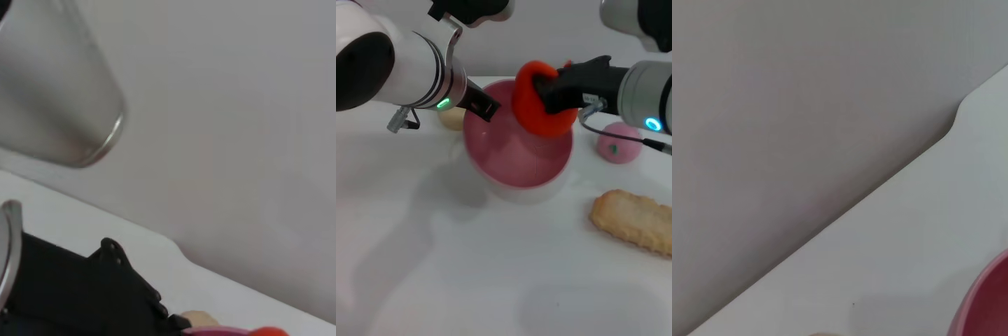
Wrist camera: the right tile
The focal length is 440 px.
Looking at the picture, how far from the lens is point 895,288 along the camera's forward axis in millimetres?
353

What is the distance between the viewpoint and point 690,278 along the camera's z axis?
373mm

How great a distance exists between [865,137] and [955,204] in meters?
0.101

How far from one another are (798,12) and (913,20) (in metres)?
0.116

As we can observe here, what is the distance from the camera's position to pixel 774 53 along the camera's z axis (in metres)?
0.306

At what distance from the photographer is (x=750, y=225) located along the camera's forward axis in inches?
15.12

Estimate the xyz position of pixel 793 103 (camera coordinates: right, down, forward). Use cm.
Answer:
(-3.6, -5.0, 34.1)

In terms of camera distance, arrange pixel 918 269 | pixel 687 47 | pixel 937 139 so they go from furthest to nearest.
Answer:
pixel 937 139
pixel 918 269
pixel 687 47

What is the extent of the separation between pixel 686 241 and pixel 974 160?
10.35 inches

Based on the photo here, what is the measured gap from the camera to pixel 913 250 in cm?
37.1

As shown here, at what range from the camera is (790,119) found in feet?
1.142

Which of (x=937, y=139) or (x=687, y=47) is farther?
(x=937, y=139)

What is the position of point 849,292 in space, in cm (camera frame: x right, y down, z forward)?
(0.8, 10.2, 36.1)

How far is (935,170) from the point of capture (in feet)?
1.375

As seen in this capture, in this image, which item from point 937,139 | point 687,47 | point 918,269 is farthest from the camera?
point 937,139

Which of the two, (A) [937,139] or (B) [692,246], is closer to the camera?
(B) [692,246]

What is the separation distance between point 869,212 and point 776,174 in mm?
95

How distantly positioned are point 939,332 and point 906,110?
20.6 centimetres

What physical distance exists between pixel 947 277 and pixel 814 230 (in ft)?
0.477

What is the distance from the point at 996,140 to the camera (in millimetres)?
424

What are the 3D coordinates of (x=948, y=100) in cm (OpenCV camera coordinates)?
(11.2, -7.1, 46.5)

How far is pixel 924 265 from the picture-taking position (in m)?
0.360

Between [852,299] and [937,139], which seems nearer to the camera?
[852,299]
